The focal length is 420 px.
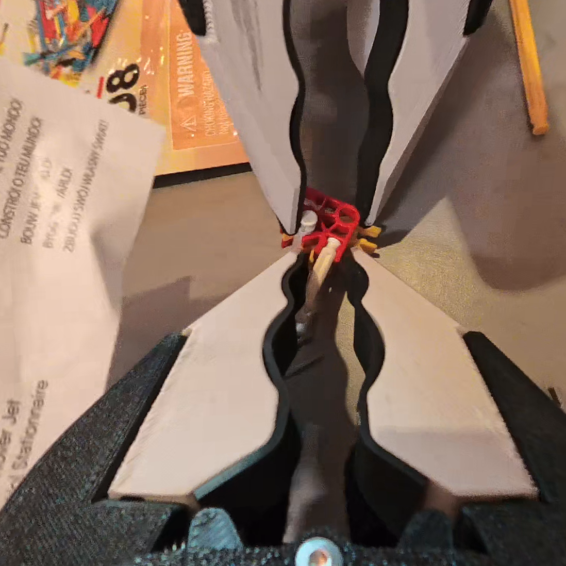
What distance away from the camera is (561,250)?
14.0 centimetres

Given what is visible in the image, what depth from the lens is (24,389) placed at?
0.220 feet

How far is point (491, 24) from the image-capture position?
170 mm

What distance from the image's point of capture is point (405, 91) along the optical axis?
115 mm

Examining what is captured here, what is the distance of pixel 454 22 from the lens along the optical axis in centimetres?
10.7

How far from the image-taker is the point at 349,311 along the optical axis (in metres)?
0.161

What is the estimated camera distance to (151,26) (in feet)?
0.692

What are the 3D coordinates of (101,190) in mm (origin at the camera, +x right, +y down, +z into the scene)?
(-31, -16, 78)

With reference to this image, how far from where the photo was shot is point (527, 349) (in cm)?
13.6

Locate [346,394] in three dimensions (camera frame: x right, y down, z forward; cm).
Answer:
(2.5, 4.3, 15.4)

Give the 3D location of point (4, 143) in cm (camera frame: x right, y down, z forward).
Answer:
(-4.1, -2.1, 6.9)

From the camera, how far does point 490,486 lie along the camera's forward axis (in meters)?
0.059

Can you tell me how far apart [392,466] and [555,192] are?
0.133 meters
